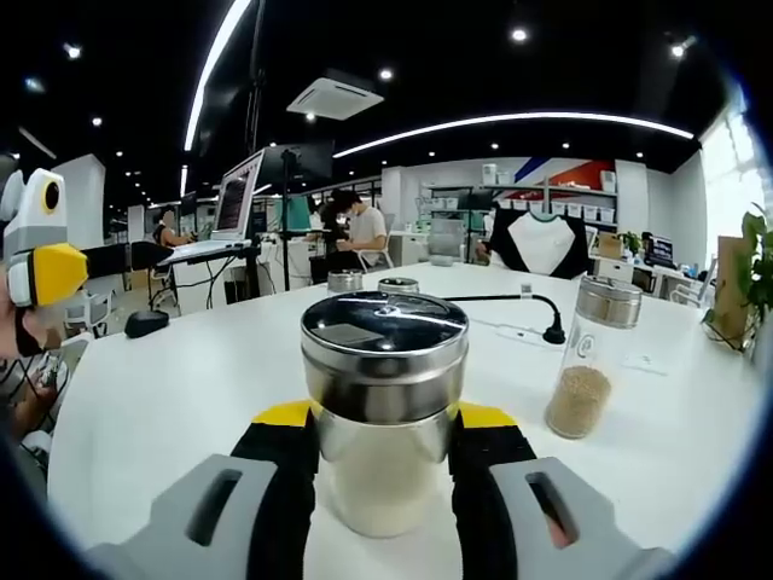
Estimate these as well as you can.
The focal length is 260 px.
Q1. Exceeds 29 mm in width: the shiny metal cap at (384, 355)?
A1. yes

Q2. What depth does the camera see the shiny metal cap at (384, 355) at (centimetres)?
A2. The depth is 6.2 cm.

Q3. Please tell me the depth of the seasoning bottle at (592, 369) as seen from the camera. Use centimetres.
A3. About 12.5 cm from the camera.

